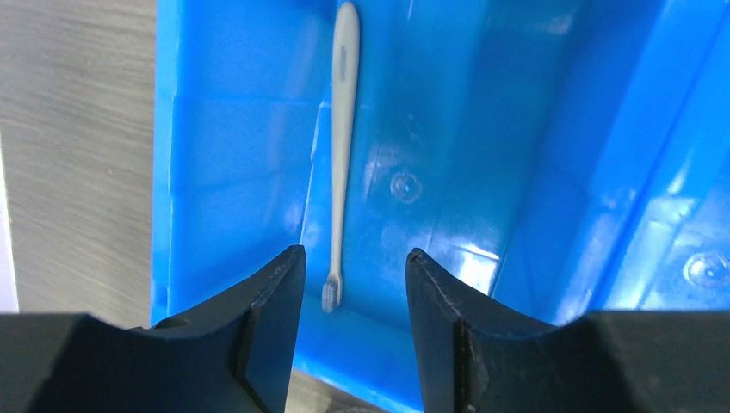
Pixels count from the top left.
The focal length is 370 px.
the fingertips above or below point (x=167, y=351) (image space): Above
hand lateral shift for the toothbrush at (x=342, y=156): Left by 0.3 inches
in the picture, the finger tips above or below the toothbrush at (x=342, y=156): Below
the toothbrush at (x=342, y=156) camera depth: 8.7 inches
